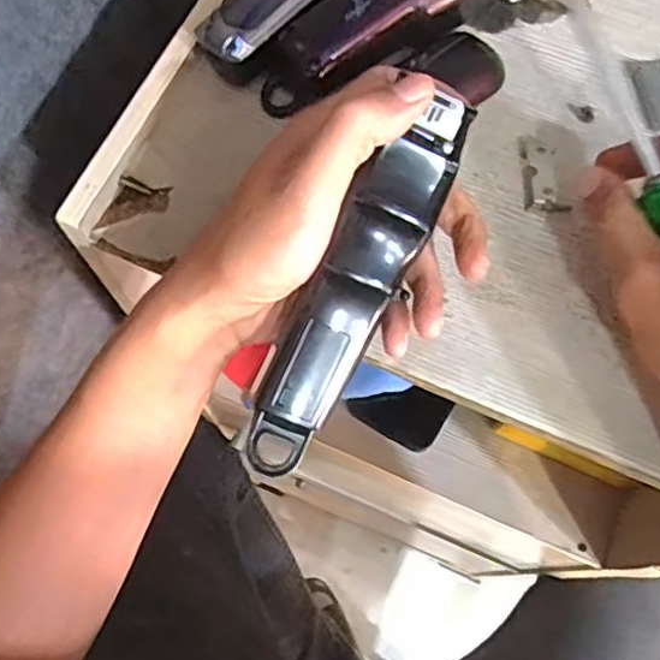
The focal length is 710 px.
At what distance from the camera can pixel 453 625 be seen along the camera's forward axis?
112.0 centimetres

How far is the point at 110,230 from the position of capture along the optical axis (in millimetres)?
362

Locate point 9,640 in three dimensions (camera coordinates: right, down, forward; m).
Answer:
(-0.150, 0.145, 0.333)

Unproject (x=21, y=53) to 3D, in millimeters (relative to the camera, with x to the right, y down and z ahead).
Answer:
(-182, -163, 419)

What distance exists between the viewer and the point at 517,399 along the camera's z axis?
331mm

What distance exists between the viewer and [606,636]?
0.647 metres

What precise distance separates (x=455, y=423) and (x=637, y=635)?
0.267m

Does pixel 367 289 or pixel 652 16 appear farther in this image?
pixel 652 16

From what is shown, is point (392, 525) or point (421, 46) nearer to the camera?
point (421, 46)

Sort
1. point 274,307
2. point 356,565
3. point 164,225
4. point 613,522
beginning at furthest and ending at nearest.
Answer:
point 356,565, point 613,522, point 164,225, point 274,307

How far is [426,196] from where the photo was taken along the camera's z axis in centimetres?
28.9

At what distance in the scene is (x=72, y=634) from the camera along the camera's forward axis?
0.351m

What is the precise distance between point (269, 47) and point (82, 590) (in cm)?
28.7

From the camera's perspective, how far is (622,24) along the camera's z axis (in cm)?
39.8

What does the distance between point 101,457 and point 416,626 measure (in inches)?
36.33

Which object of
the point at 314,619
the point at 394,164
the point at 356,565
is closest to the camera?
the point at 394,164

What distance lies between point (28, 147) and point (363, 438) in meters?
0.331

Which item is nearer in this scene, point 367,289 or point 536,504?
point 367,289

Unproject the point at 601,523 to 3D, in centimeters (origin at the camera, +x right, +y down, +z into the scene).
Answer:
(22.2, 15.8, 57.8)

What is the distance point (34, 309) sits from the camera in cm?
53.7

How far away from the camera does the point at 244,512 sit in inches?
30.53

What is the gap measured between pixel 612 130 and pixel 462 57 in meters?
0.090

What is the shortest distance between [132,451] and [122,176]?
0.142 m
